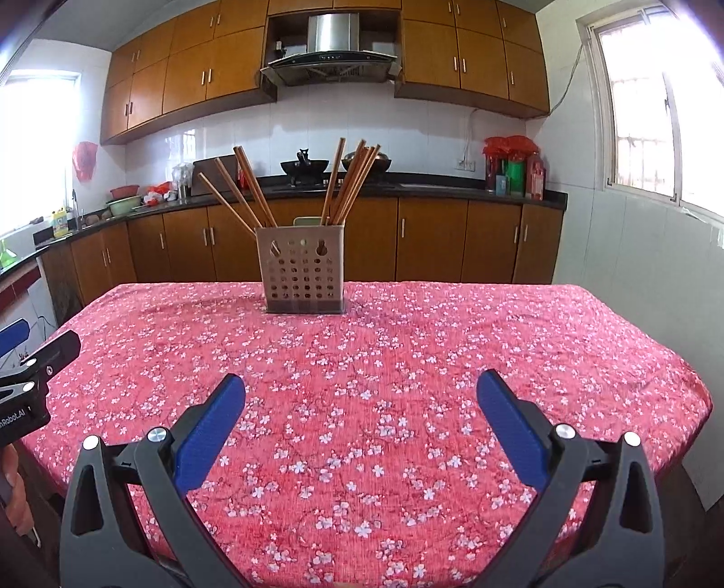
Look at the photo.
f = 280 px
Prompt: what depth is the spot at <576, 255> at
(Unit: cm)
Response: Maybe 139.9 centimetres.

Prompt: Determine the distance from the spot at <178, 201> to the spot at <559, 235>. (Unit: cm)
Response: About 273.2 centimetres, straight-line.

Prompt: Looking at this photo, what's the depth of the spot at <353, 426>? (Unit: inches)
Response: Approximately 9.4 inches.

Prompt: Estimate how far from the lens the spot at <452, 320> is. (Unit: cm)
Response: That's 42.5 centimetres.

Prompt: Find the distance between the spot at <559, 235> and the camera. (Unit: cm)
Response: Close to 154.1 centimetres.

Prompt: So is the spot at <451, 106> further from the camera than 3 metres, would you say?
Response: No.

